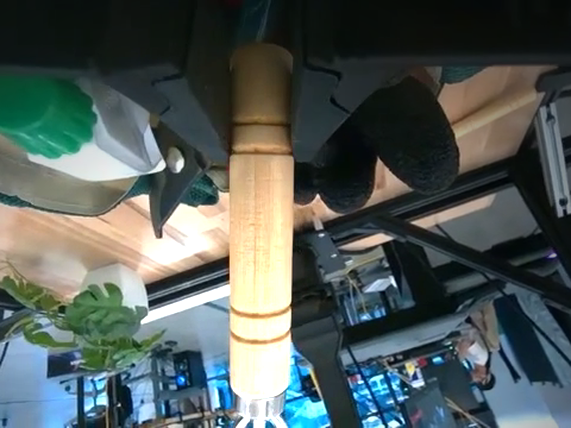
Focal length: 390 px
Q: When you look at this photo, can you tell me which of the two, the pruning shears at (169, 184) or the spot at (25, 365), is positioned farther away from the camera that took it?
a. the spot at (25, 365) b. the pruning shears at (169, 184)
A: a
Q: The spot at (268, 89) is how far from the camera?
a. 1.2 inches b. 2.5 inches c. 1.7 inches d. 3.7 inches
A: d
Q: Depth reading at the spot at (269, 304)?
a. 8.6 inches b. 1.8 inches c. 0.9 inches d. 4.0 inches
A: d
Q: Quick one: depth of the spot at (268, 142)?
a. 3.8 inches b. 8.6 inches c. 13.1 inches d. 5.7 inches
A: a
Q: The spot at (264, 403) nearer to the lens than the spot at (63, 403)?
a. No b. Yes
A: b
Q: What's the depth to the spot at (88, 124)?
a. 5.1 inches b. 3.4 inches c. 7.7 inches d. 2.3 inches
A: b
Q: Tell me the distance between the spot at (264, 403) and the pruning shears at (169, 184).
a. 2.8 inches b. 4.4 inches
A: b
